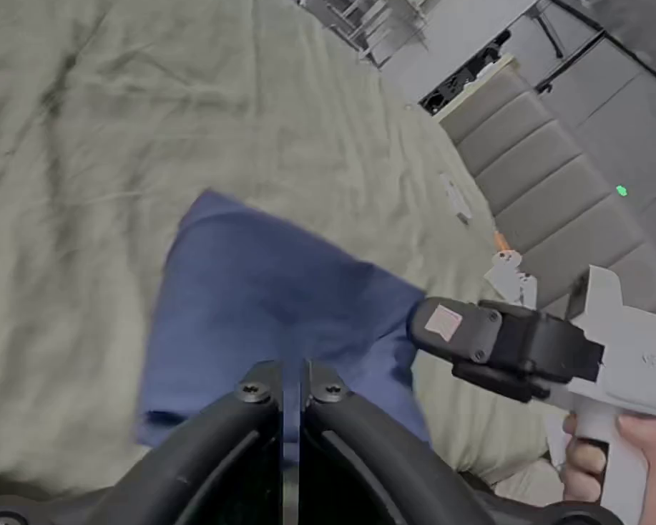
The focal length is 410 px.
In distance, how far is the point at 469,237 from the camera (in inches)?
33.56

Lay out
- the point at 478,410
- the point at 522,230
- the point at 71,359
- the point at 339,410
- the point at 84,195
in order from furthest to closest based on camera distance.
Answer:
1. the point at 522,230
2. the point at 478,410
3. the point at 84,195
4. the point at 71,359
5. the point at 339,410

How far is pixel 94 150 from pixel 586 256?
41.50 inches

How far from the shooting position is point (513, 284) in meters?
0.88

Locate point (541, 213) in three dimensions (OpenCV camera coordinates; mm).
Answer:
(590, -115, 1029)

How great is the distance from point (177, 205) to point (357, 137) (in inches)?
17.56

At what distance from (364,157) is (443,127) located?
87.4 cm

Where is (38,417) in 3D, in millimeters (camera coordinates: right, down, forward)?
(-129, 78, 149)

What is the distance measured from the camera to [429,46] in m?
3.08

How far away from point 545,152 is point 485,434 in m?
0.91

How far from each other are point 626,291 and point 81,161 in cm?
106.4

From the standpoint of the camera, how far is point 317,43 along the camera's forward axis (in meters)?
0.85

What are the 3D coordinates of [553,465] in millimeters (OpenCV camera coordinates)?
(379, 357, 582)

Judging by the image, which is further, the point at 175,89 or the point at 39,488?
the point at 175,89

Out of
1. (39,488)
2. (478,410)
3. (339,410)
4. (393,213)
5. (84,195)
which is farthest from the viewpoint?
(393,213)

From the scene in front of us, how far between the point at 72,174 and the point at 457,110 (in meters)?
1.38

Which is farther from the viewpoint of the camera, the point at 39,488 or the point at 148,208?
the point at 148,208

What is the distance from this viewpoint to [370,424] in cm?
8.4

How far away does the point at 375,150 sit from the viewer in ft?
2.29

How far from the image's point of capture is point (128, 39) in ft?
1.09

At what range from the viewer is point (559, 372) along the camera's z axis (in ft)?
0.69

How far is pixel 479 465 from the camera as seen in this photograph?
42.6cm

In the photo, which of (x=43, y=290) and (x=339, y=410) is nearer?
(x=339, y=410)
